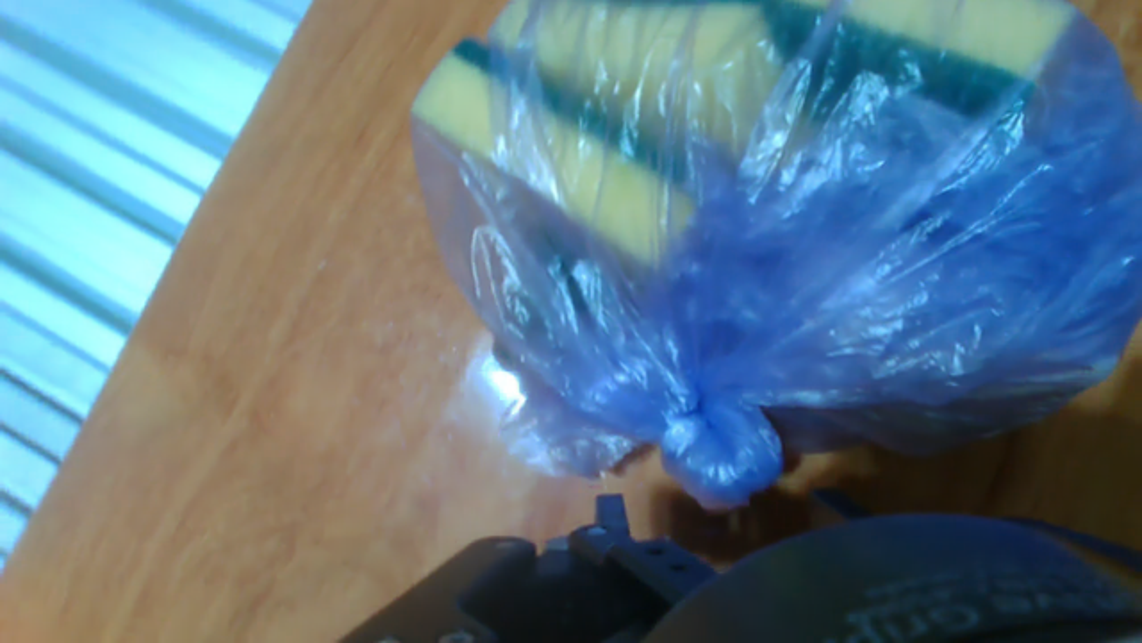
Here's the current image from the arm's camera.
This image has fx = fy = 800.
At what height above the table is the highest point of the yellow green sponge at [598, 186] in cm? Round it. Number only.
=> 13
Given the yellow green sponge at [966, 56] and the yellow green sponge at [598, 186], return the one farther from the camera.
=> yellow green sponge at [598, 186]
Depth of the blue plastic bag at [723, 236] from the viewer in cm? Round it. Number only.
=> 21
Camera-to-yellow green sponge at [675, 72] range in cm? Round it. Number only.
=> 21
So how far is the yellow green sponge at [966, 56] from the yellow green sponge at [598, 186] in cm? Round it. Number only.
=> 10
